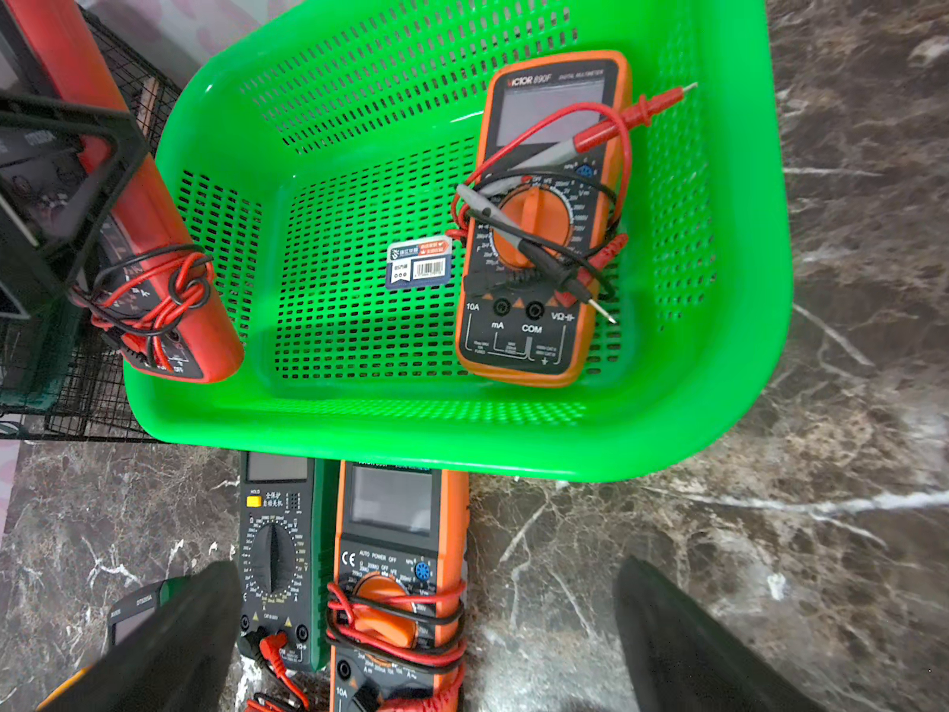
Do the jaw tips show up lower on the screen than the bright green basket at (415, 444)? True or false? true
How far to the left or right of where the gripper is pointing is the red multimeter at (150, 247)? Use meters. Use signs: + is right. -0.127
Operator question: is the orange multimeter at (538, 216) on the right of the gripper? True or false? true
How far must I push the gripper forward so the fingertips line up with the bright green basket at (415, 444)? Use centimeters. 7.9
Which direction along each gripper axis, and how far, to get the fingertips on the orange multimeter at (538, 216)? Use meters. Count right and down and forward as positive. (0.060, -0.055, 0.165)
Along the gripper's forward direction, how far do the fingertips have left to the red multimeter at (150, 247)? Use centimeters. 12.1
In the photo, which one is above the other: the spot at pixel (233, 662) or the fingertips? the fingertips
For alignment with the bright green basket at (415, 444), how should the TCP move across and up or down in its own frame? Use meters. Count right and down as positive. (-0.005, 0.023)
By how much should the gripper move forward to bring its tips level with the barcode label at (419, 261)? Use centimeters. 23.4
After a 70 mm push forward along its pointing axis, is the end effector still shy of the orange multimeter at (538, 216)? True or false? true
